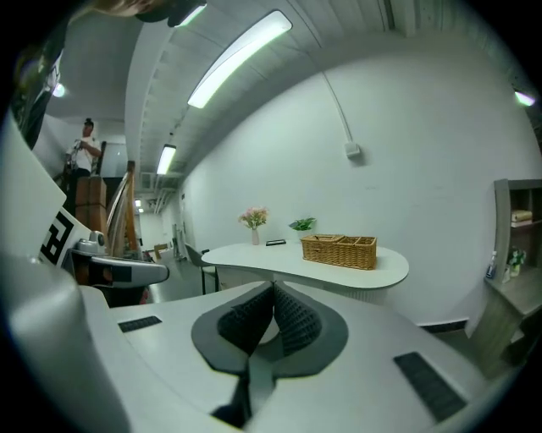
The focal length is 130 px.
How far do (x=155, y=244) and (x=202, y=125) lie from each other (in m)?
4.485

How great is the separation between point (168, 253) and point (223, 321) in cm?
567.7

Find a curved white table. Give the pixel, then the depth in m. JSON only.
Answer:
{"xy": [279, 258], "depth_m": 0.671}

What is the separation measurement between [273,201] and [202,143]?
2.366m

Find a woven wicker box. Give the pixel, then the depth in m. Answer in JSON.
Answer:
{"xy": [340, 250], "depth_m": 0.460}

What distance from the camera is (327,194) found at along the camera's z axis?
906 millimetres

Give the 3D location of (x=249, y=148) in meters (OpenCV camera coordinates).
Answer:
(-0.275, -0.830, 1.402)

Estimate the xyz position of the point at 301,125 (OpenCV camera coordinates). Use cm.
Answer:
(25.1, -81.9, 97.5)

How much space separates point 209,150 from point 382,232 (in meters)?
2.743

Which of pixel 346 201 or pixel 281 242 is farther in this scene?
pixel 281 242

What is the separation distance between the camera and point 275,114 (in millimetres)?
1129

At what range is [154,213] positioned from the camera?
12.785 ft

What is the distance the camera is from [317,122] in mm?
885

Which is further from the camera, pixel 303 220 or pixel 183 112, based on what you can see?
pixel 183 112

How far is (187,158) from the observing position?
2979mm

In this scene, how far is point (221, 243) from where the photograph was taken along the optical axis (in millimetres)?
1958

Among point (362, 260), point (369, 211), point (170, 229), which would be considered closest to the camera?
point (362, 260)

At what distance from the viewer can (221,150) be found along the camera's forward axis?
181.6cm

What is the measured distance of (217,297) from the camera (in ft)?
0.246
